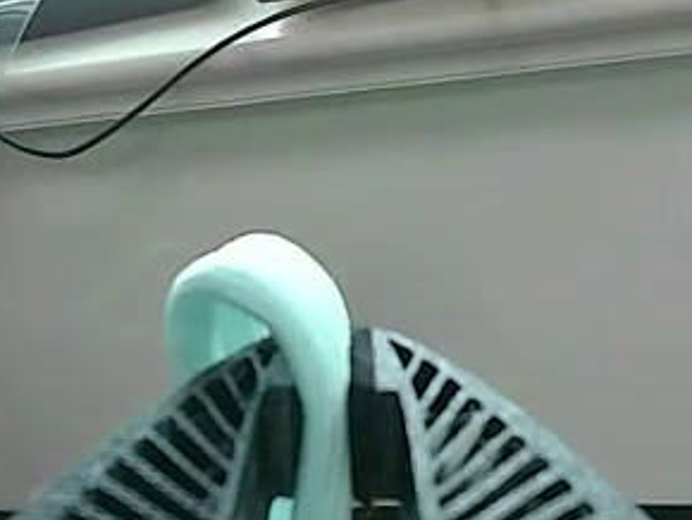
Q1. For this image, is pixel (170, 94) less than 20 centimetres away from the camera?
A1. Nope.

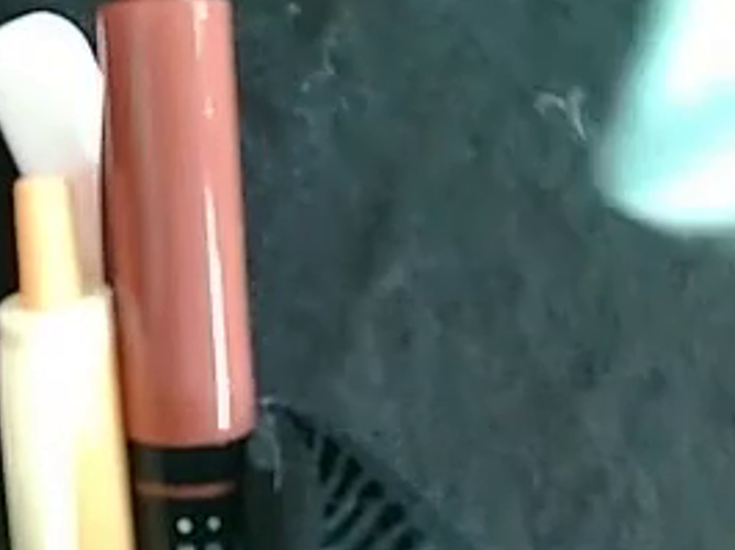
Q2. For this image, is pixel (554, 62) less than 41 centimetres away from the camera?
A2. Yep.

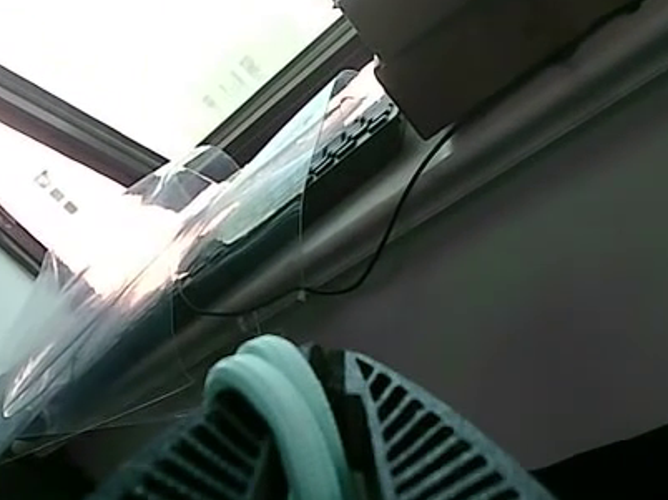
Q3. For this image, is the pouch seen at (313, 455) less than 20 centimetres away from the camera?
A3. Yep.

